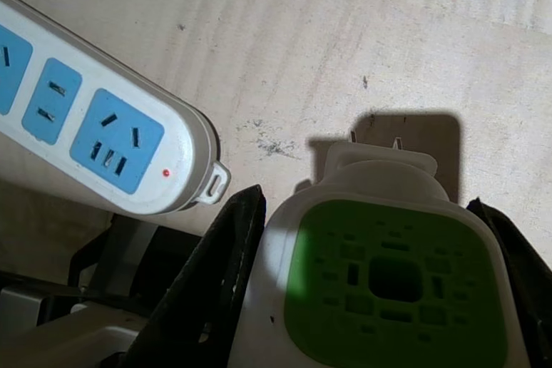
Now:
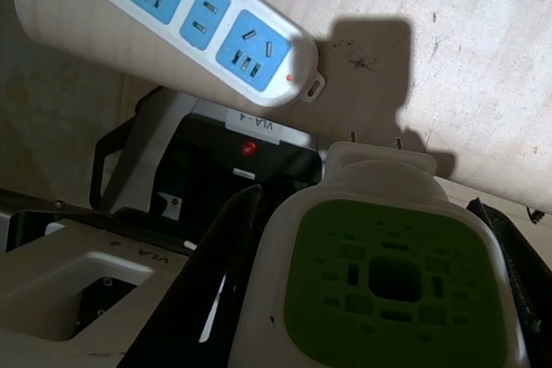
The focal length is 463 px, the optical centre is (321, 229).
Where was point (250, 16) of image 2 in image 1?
[108, 96]
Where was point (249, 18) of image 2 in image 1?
[108, 99]
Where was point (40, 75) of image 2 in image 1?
[27, 190]
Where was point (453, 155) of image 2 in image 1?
hidden
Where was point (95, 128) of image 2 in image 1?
[79, 241]
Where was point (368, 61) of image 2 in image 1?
[284, 145]
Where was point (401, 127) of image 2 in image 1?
hidden
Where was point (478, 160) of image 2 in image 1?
hidden
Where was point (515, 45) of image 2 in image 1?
[479, 109]
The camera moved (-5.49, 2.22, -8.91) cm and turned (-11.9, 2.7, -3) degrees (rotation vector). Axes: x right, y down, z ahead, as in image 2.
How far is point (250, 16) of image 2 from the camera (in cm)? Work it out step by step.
In image 1: (108, 96)
Lens distortion: small
Corrected for the turn = (108, 96) rotated by (11.9, -2.7, 3) degrees = (71, -35)
Shift in x = 71 - 250 = -179 px
Pixels from centre = 71 - 321 = -250 px
Depth = (focal length * move right - pixels from centre * move ahead) / shift = (463 * (-5.49) - (-250) * (-8.91)) / (-179) = (-2541.87 - 2227.5) / (-179) = -4769.37 / (-179) = 26.6 cm
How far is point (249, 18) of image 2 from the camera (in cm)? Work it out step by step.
In image 1: (108, 99)
Lens distortion: small
Corrected for the turn = (108, 99) rotated by (11.9, -2.7, 3) degrees = (71, -31)
Shift in x = 71 - 249 = -178 px
Pixels from centre = 71 - 321 = -250 px
Depth = (focal length * move right - pixels from centre * move ahead) / shift = (463 * (-5.49) - (-250) * (-8.91)) / (-178) = (-2541.87 - 2227.5) / (-178) = -4769.37 / (-178) = 26.8 cm
